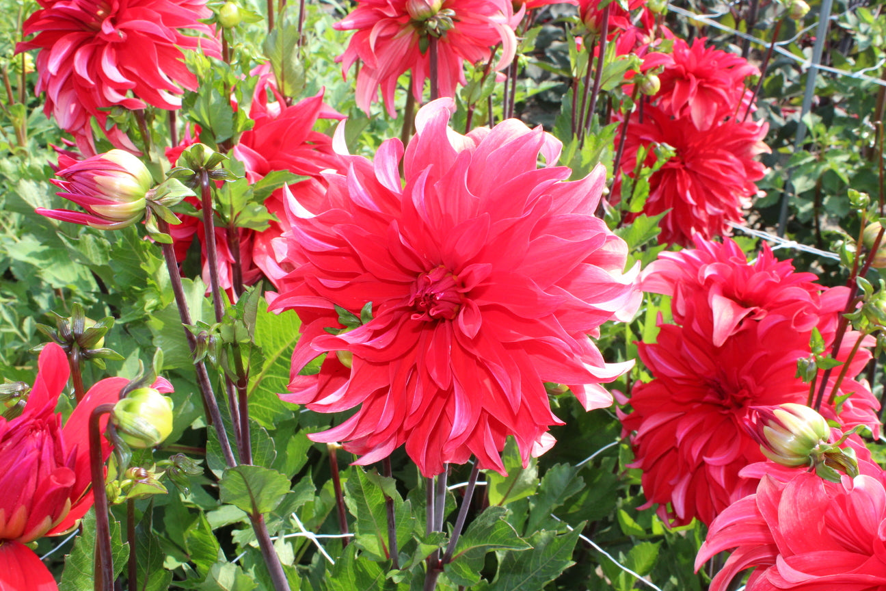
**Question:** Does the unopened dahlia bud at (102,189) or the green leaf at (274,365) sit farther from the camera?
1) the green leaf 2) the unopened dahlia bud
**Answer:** 1

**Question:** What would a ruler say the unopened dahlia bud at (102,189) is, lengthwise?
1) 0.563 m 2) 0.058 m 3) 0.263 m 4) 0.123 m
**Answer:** 2

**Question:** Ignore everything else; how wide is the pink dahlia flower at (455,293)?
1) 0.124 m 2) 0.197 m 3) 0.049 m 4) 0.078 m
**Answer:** 2

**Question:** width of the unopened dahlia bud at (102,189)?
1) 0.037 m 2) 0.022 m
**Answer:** 1

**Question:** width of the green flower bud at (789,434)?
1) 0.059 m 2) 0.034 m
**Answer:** 2

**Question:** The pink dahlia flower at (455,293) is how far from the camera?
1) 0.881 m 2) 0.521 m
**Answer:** 2

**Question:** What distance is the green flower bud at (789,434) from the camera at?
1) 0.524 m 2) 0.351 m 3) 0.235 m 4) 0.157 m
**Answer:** 1

